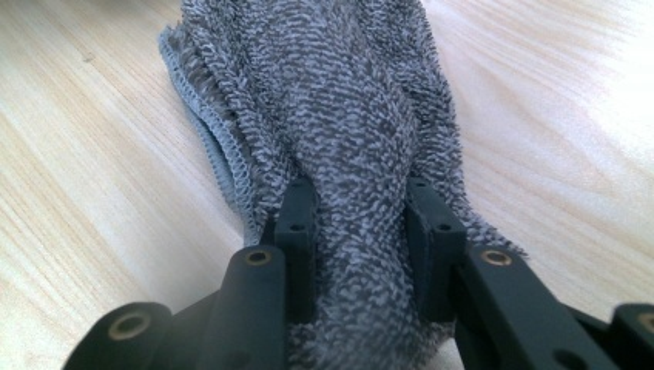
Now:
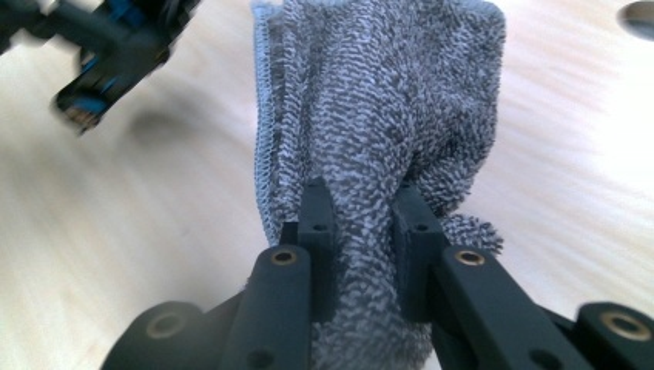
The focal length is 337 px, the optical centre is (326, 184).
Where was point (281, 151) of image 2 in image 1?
moved
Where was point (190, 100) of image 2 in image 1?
out of view
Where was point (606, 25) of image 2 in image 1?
out of view
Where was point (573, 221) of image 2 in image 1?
[622, 32]
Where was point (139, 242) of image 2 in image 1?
[19, 71]
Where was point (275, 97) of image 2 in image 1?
moved
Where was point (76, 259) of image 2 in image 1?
out of view
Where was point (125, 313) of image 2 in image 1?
out of view
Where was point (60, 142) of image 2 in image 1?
out of view
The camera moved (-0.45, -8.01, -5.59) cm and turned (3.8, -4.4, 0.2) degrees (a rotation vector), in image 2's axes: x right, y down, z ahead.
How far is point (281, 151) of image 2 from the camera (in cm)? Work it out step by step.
Same point in image 1: it moved, so can't triangulate
Estimated depth ~ 10.2 cm
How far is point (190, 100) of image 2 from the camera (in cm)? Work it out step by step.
Same point in image 1: out of view, so can't triangulate
Estimated depth ~ 28.1 cm
